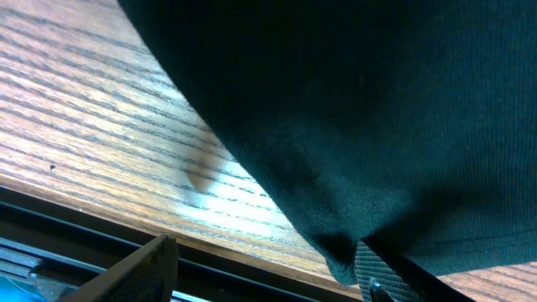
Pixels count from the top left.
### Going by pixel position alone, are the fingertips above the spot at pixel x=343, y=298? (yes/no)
yes

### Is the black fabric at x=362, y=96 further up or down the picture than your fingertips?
up

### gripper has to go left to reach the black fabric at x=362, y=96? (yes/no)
no

